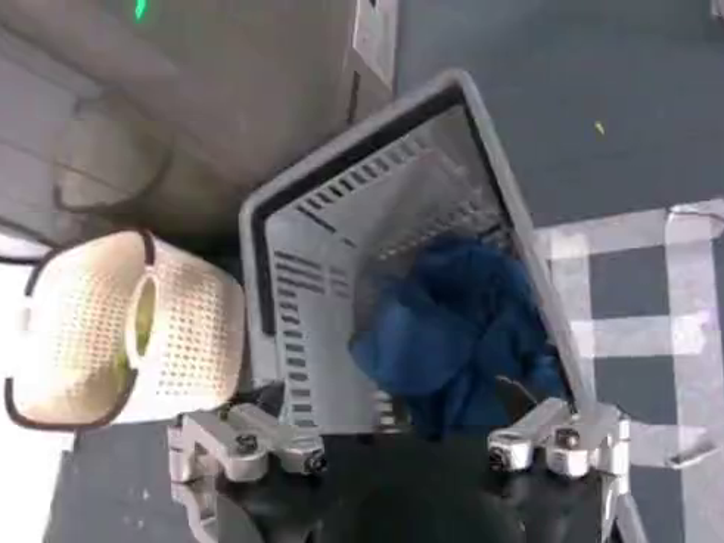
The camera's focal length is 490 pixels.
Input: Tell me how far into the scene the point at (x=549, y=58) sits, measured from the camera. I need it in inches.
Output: 18.3
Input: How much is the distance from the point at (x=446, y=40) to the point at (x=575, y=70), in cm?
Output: 15.6
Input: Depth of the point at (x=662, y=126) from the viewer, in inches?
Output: 15.4
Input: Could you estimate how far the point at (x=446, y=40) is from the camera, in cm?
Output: 53.9
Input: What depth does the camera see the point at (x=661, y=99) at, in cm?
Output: 39.7
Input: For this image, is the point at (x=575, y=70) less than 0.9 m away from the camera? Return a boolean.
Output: true
